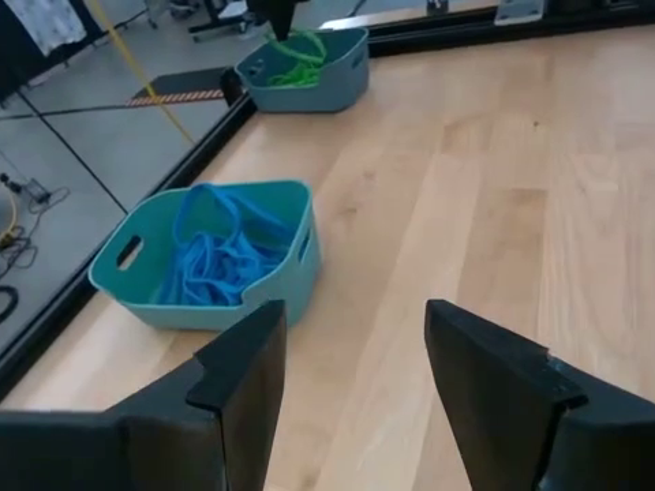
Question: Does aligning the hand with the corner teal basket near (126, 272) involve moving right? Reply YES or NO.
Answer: NO

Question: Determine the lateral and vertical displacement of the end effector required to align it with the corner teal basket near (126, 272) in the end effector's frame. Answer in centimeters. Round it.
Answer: 15 to the left, 7 down

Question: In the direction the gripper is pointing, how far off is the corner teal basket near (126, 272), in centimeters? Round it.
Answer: 21

